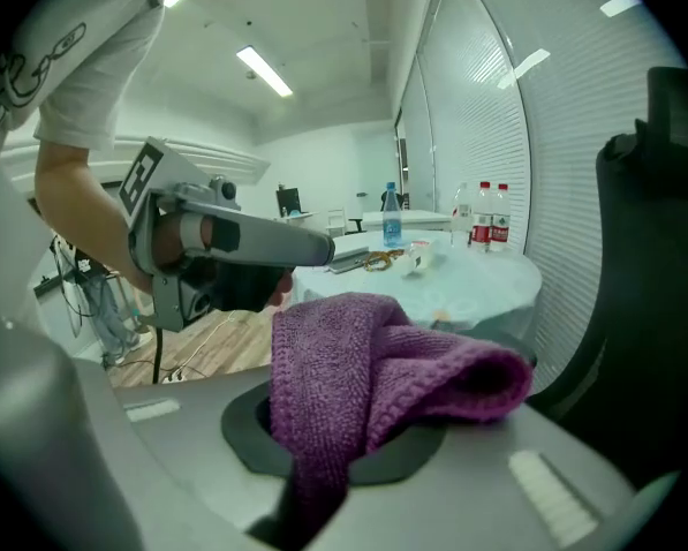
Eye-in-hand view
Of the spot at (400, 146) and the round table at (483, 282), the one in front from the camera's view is the round table at (483, 282).
